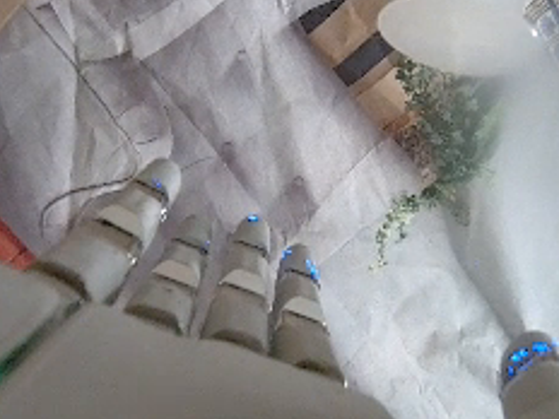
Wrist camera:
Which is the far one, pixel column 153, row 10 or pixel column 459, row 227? Pixel column 459, row 227.
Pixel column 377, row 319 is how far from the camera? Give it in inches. Approximately 29.0 inches.
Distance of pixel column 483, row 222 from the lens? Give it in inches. Approximately 27.7 inches.
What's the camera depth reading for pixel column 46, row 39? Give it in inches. Approximately 23.9 inches.
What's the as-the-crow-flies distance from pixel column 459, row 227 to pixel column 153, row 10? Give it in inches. Approximately 18.1 inches.
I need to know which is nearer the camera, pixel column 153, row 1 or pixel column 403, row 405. Pixel column 153, row 1.
